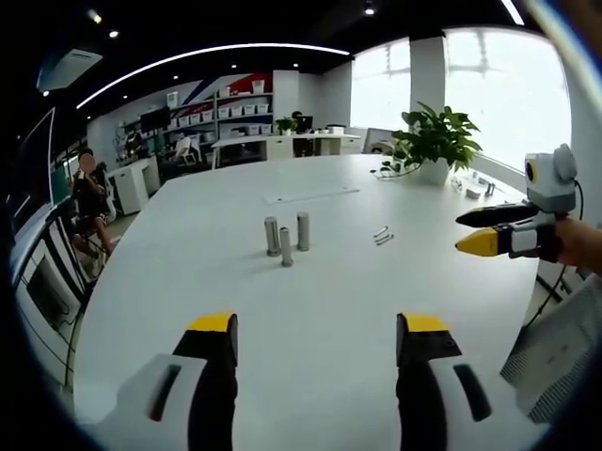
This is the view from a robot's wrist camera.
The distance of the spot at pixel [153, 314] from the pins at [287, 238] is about 23.7 cm.
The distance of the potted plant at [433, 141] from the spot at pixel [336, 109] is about 466.8 cm.
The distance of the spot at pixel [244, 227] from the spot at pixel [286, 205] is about 14.1 cm.
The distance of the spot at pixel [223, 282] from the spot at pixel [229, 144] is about 315.5 cm.
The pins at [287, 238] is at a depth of 28.6 cm.
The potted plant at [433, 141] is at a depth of 63.7 cm.
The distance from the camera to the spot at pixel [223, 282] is 26.9 cm.
